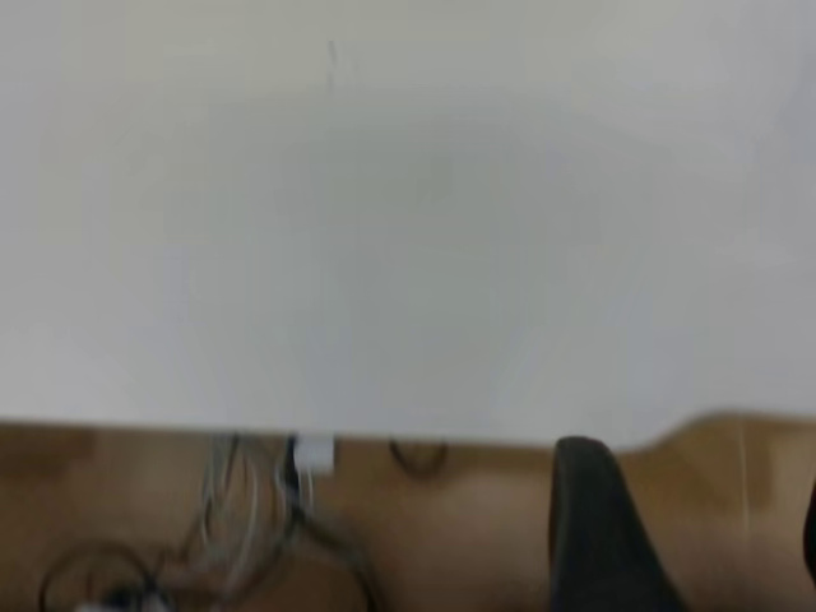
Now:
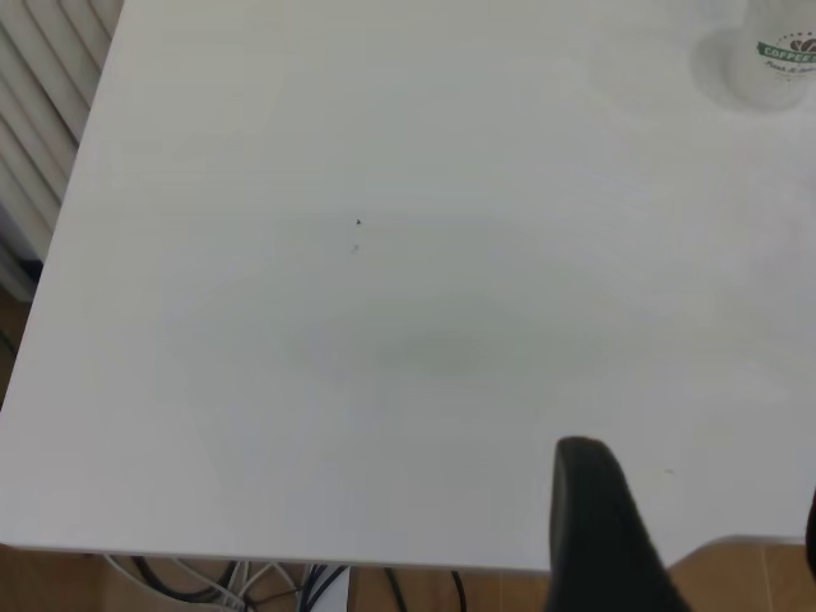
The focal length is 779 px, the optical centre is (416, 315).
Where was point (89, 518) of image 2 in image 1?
[60, 394]
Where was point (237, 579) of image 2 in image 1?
hidden
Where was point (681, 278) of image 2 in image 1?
[684, 135]
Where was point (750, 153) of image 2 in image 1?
out of view
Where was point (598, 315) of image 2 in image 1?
[592, 177]
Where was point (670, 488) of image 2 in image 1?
[655, 362]
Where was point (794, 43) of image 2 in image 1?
out of view
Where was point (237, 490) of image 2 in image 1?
[212, 365]
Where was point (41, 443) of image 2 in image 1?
[1, 316]
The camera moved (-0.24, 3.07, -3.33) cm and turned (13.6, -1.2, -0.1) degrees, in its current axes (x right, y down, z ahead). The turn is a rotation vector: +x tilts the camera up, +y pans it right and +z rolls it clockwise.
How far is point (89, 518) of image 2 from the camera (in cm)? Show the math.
In image 1: (60, 394)
Lens distortion: small
Without the rotation = (60, 394) rotated by (-13.6, 1.2, 0.1) degrees = (61, 587)
Disparity in y = 587 - 518 = 69 px
Pixels from centre = 587 - 315 = 272 px
Depth = (focal length × move down - pixels from centre × move ahead) / disparity = (779 × 3.07 - 272 × (-3.33)) / 69 = (2391.53 - (-905.76)) / 69 = 3297.29 / 69 = 47.8 cm
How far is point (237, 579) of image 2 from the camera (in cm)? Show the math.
In image 1: hidden, so can't triangulate
Depth ≈ 129.2 cm
